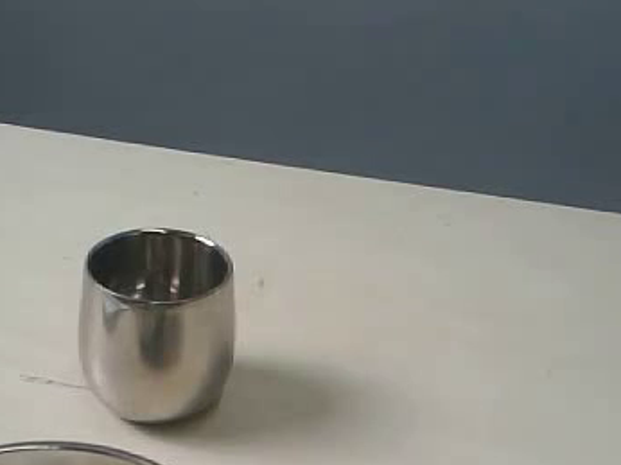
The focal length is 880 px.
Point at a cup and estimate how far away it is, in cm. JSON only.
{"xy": [157, 311], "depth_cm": 37.5}
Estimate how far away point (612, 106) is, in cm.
81.0
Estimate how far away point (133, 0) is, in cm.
82.9
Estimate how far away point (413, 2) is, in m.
0.785
